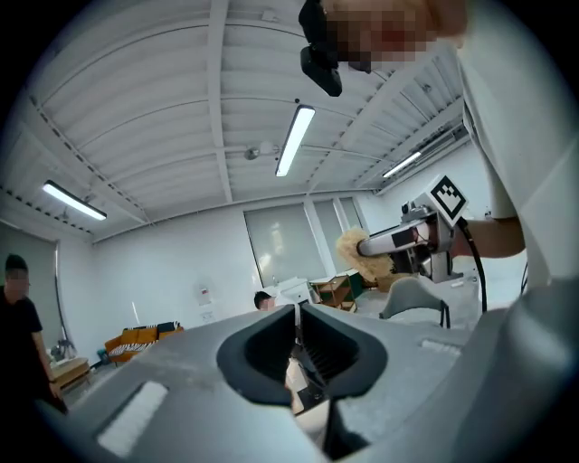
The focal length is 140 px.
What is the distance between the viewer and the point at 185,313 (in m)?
2.002

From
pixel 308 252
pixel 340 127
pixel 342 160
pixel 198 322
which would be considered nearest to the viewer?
pixel 340 127

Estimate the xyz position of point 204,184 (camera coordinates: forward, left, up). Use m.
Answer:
(2.053, 1.551, 0.909)

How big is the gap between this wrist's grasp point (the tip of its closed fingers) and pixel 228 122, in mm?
1882

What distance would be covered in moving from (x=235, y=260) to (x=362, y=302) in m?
2.592

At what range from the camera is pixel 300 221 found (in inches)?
131.10

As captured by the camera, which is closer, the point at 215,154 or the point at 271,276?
the point at 215,154

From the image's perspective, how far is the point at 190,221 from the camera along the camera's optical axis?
7.956 feet

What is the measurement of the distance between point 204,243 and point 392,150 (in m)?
4.553

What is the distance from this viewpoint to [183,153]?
1.316 m

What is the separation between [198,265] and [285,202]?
2331 millimetres

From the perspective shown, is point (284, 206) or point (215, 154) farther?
point (284, 206)

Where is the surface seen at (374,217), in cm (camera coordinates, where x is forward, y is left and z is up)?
(396.1, -261.8, 59.2)

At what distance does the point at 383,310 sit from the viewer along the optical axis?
891 mm

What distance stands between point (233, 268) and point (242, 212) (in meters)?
1.182

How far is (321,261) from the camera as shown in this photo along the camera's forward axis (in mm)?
3261

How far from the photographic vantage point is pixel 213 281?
2330 millimetres

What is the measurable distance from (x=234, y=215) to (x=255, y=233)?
1.956 feet

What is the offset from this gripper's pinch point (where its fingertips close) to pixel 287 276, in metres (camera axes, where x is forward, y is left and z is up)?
(2.790, 0.132, -0.828)

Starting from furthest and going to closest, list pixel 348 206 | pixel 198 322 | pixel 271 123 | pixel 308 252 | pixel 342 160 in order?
pixel 348 206 → pixel 308 252 → pixel 342 160 → pixel 198 322 → pixel 271 123

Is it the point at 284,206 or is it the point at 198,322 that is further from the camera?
the point at 284,206

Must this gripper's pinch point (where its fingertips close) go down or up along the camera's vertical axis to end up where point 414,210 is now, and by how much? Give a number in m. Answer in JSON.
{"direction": "up", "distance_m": 0.095}

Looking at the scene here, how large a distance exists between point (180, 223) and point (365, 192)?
515.1 centimetres

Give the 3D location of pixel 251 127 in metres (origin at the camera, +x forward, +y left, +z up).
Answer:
(1.379, 0.502, 1.327)

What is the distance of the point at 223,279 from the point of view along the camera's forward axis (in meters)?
2.402

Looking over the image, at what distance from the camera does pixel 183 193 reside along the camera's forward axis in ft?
6.632

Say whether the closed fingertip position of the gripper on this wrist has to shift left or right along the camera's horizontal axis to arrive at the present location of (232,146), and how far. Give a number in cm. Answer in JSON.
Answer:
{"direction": "left", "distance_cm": 82.4}
